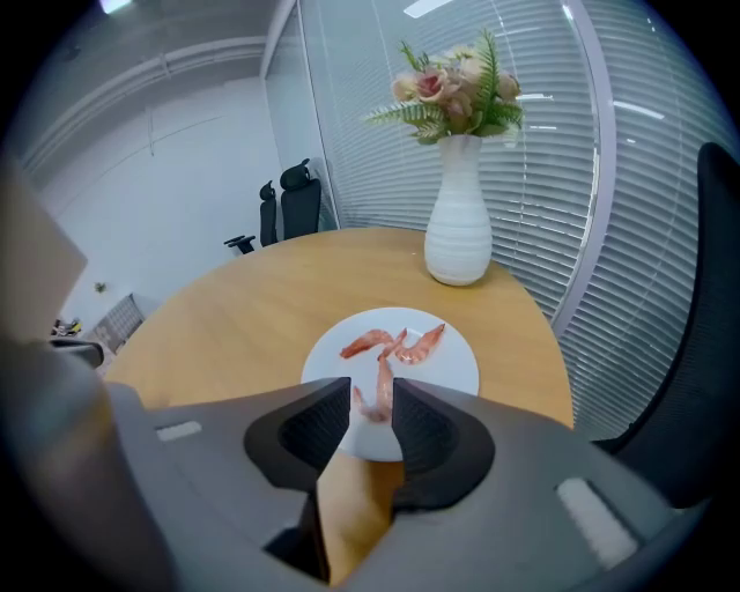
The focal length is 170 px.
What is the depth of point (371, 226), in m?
0.805
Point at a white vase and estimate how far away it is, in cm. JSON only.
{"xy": [458, 239], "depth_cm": 20.9}
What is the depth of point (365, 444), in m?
0.093
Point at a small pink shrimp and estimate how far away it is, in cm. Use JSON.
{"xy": [414, 354], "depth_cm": 15.4}
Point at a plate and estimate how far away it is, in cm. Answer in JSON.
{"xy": [451, 364], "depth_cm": 13.7}
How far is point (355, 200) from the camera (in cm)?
80.7
